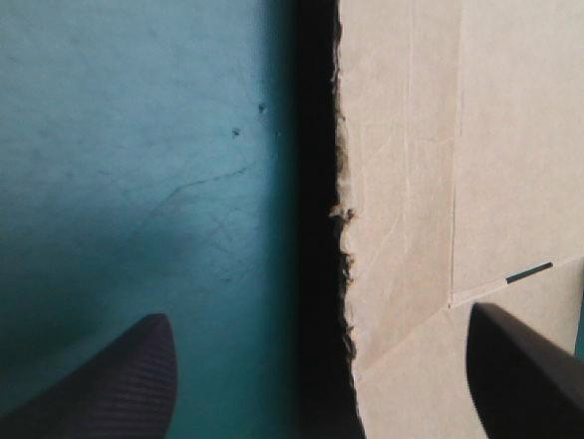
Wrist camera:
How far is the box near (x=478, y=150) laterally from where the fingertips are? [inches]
Centering the tool tip on the box near (x=478, y=150) calls for a sideways translation of 3.3 inches to the right.

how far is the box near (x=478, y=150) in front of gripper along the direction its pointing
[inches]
The approach-axis offset between the TCP and the box near (x=478, y=150) is 5.9 inches.

